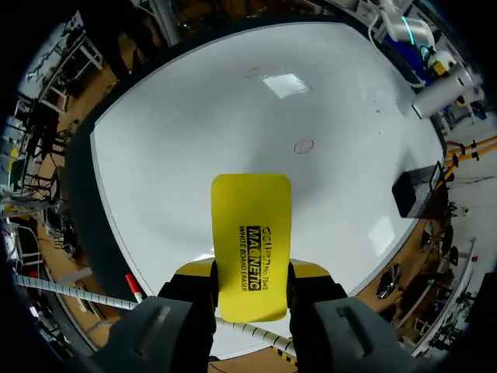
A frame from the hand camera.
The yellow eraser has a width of 5 cm.
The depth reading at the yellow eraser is 10 cm.
